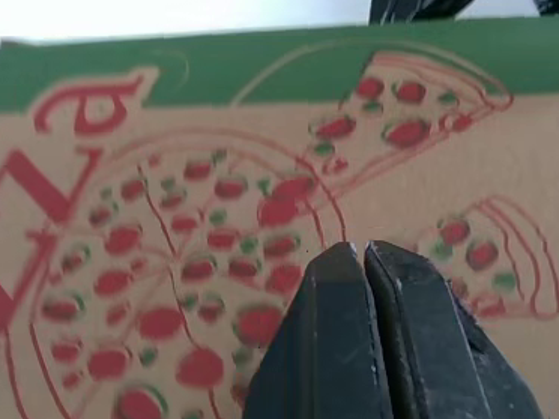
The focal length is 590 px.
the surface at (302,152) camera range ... 14.0 cm
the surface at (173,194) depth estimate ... 14.1 cm
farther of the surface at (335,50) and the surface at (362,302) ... the surface at (335,50)
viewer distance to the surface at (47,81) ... 16.7 cm
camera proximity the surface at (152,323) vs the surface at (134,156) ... the surface at (152,323)
